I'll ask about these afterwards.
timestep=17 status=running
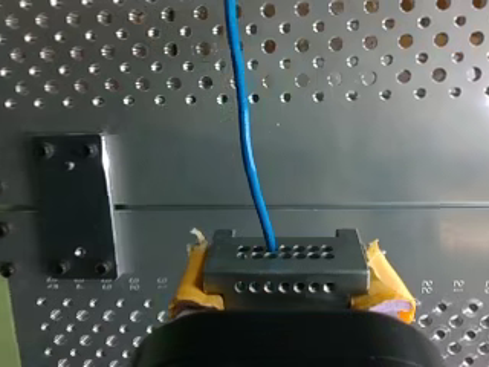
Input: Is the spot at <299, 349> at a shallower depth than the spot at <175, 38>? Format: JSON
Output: {"value": true}
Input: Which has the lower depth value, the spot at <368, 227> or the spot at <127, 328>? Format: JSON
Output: {"value": "spot at <368, 227>"}
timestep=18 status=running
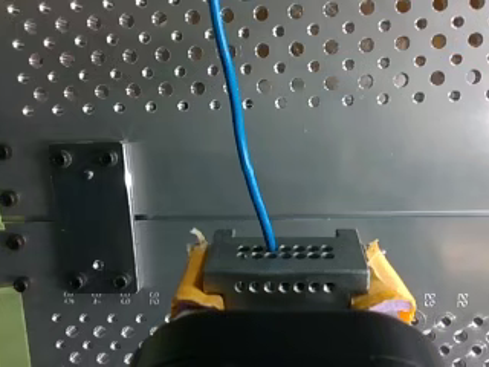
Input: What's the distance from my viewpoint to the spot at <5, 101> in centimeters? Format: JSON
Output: {"value_cm": 30.4}
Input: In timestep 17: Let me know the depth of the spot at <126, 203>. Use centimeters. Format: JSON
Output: {"value_cm": 31.7}
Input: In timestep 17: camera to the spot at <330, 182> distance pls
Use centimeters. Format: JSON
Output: {"value_cm": 29.1}
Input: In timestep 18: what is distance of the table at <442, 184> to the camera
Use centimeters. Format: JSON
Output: {"value_cm": 27.0}
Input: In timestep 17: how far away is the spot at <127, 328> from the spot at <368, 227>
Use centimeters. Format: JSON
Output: {"value_cm": 18.8}
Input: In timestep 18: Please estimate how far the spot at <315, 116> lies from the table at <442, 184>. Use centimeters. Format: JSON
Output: {"value_cm": 8.6}
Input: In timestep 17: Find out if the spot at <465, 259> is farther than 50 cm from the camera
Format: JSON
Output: {"value": false}
